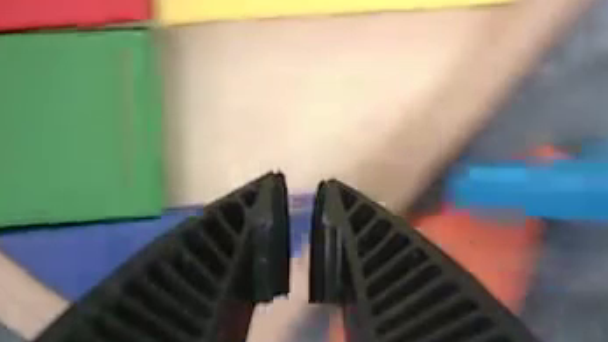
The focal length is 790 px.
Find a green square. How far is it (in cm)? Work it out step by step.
Pixel: (58, 109)
Opposite edges: (53, 32), (66, 221)
Size in pixels = √((66 − 53)² + (221 − 32)²) = 189 px
Actual size ≈ 3.6 cm
Distance = focal length × actual size / size in pixels = 790 × 3.6 / 189 = 15.0 cm
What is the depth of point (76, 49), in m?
0.146
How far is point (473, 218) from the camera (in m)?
0.162
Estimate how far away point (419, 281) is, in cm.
10.4
